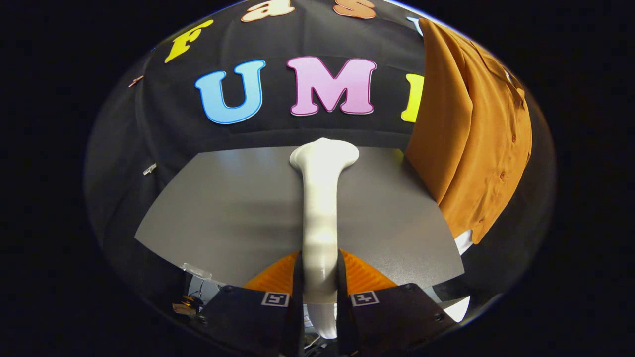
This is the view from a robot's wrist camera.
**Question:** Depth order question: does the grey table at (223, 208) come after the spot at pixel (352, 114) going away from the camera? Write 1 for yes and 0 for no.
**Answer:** 0

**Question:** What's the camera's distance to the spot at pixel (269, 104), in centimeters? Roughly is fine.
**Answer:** 55 centimeters

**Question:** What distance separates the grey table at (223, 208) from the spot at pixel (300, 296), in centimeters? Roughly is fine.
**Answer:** 19 centimeters

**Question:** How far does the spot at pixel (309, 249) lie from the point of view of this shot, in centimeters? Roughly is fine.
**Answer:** 12 centimeters

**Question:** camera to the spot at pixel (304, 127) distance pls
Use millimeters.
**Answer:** 652 millimeters

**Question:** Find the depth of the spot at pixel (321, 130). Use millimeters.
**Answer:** 670 millimeters

